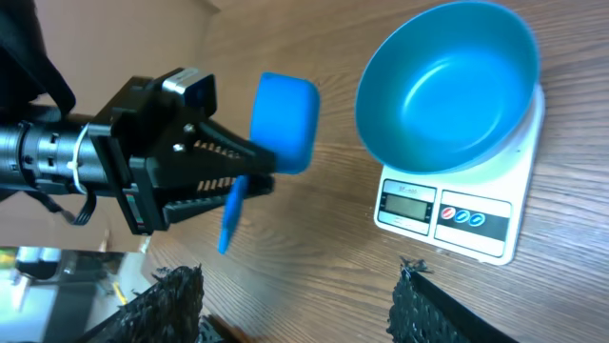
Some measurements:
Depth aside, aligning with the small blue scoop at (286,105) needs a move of 1 centimetre to the left and 2 centimetres up.
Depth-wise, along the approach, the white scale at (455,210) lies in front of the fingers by 21 centimetres.
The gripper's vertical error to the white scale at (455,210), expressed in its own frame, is 10 centimetres down.
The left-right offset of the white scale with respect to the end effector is 16 centimetres to the right.
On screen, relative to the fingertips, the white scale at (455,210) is higher.
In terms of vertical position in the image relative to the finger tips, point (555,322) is further down.
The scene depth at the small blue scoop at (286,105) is 23 centimetres.
